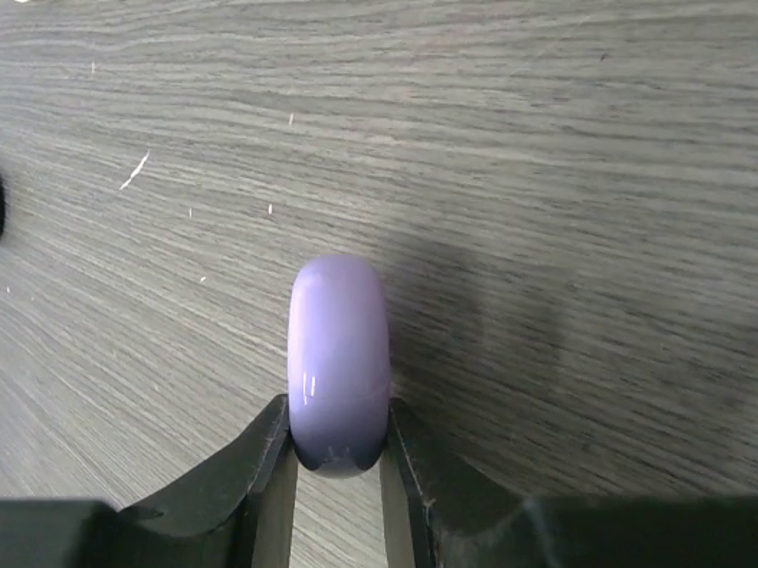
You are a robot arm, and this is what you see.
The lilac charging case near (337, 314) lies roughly 5 centimeters from the fingertips.
